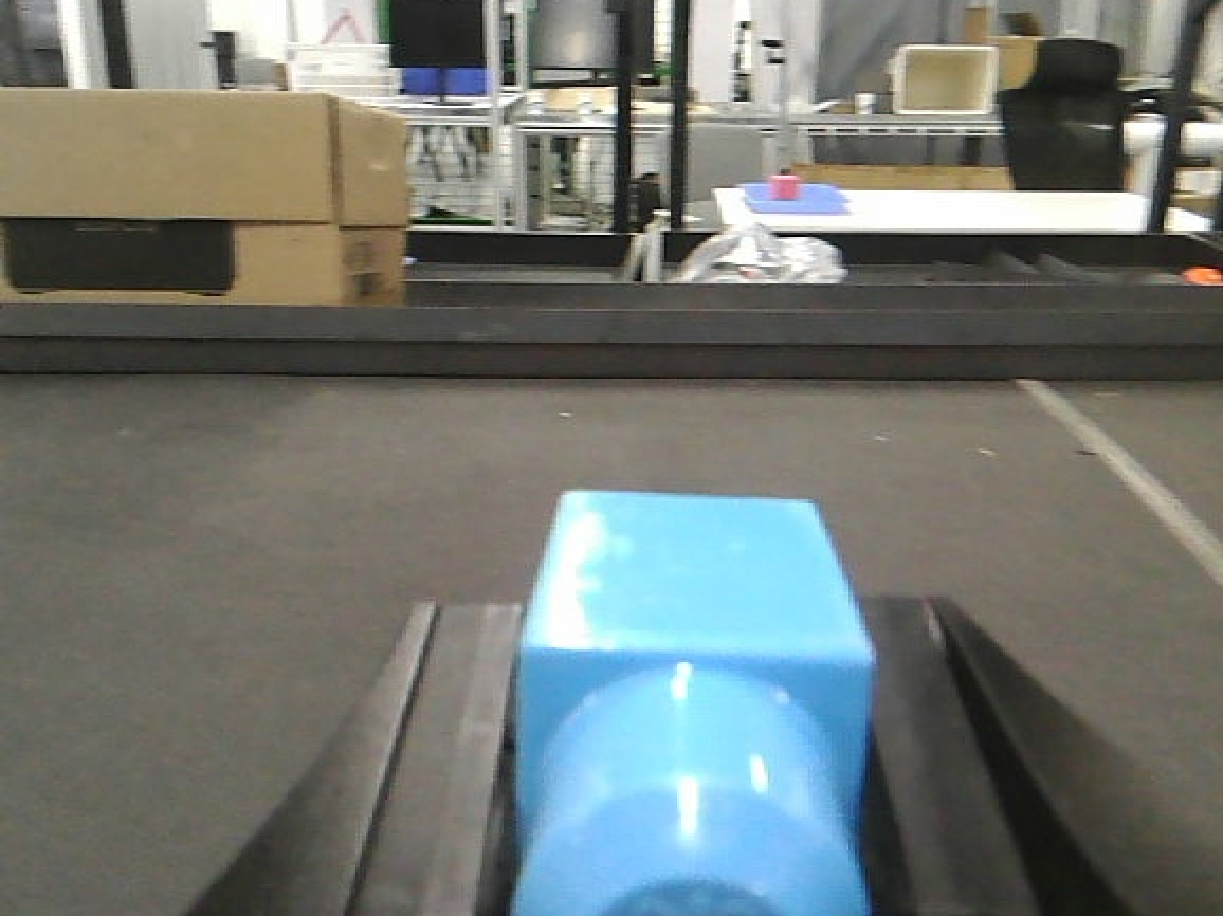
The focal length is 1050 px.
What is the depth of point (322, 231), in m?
1.097
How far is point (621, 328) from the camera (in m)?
1.098
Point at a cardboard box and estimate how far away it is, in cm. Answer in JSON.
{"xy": [111, 153], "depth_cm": 107.0}
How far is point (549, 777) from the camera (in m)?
0.084
